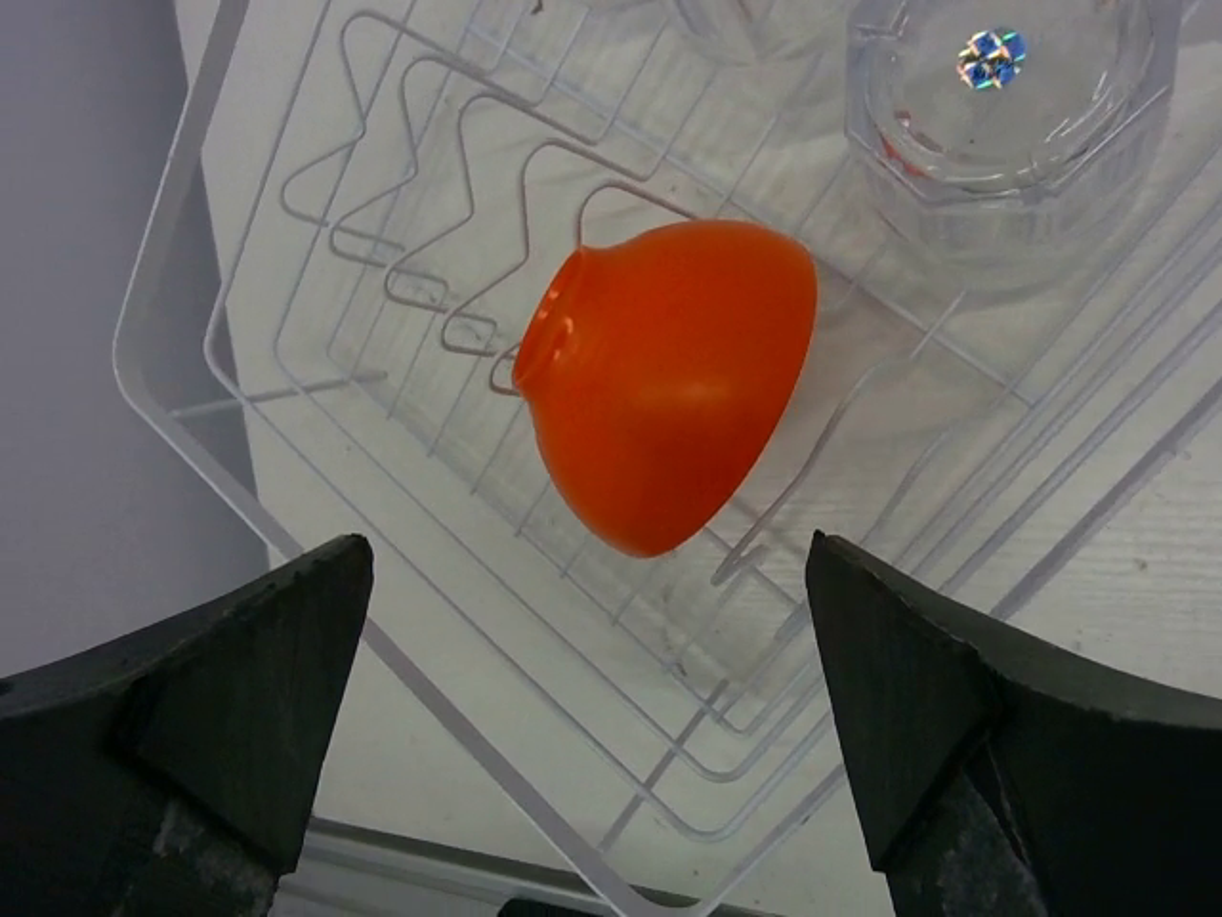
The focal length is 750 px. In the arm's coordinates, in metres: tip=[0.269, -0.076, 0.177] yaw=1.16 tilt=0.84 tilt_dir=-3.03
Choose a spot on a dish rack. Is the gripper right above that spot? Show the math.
Dish rack: at (461, 142)
Spot straight below the gripper: (699, 528)
Gap right in the image ≈ -0.161 m
Gap up in the image ≈ 0.145 m
Image right, in the arm's axes = (cos(yaw), sin(yaw)) = (cos(1.16), sin(1.16)) = (0.399, 0.917)
Image up, in the arm's axes = (-sin(yaw), cos(yaw)) = (-0.917, 0.399)
Move = gap right × image right + gap up × image up = -0.161 × (0.399, 0.917) + 0.145 × (-0.917, 0.399) = (-0.197, -0.090) m
Goal = tip + move = (0.269, -0.076) + (-0.197, -0.090) = (0.072, -0.166) m
Length of the move = √((-0.197)² + (-0.090)²) = 0.217 m
Lined up (within 0.02 m)? 0.217 ≥ 0.02, so no
